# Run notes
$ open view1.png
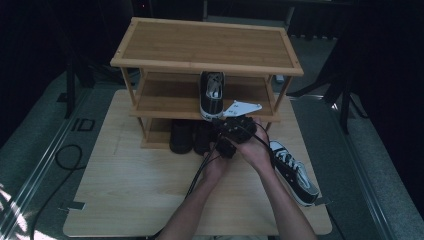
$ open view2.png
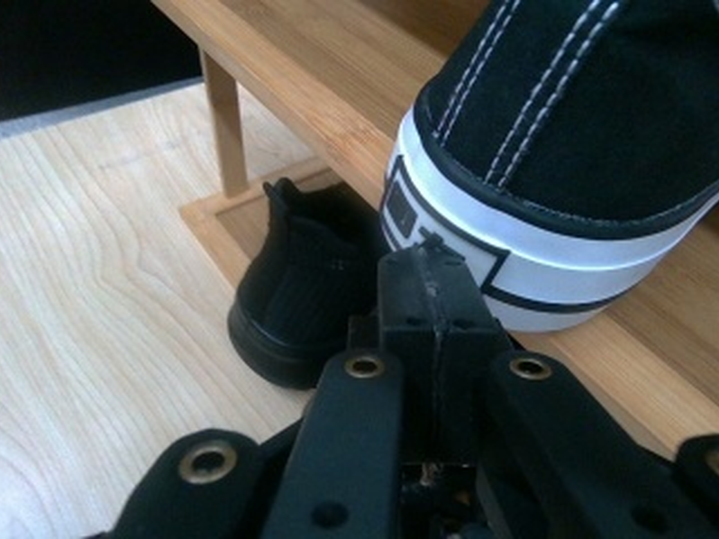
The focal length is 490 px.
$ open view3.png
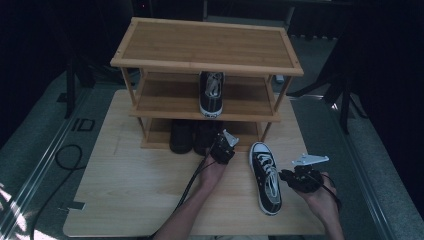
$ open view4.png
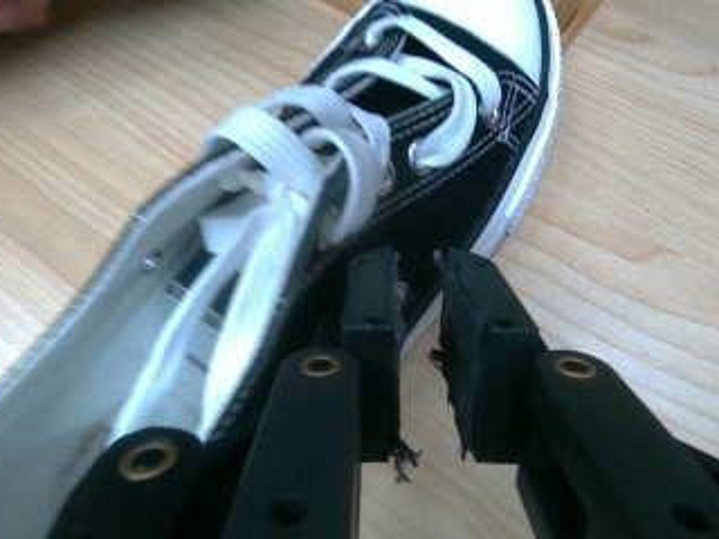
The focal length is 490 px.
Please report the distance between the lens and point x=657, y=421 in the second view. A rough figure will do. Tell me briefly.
Its depth is about 110 millimeters.
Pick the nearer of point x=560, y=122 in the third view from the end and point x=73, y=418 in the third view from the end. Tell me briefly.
Point x=560, y=122 in the third view from the end, I think.
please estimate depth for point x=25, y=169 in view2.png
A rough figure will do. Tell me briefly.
About 408 millimeters.
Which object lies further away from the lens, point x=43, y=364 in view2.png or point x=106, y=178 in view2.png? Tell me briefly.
Point x=106, y=178 in view2.png, by depth.
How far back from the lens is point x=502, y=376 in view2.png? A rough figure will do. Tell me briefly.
Looks like 72 millimeters.
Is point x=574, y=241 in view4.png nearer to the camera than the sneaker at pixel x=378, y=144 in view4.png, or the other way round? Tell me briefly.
The sneaker at pixel x=378, y=144 in view4.png, it seems.
